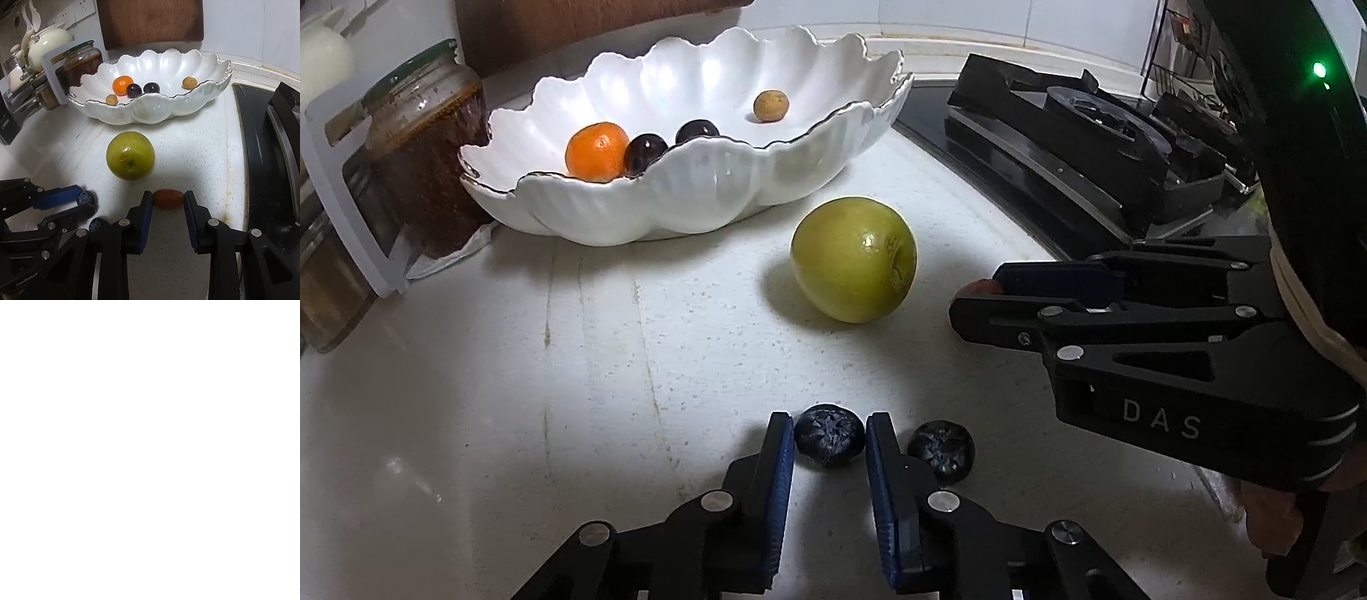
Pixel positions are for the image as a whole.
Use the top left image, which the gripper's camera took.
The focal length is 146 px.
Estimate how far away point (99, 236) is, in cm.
6.7
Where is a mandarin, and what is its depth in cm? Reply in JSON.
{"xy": [122, 85], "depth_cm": 24.3}
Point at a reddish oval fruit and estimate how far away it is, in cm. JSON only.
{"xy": [168, 198], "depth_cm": 12.0}
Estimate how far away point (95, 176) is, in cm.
15.8
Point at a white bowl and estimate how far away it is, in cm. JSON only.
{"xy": [156, 111], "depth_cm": 14.9}
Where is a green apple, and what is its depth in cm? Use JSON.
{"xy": [130, 155], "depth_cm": 12.3}
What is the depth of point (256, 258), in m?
0.046
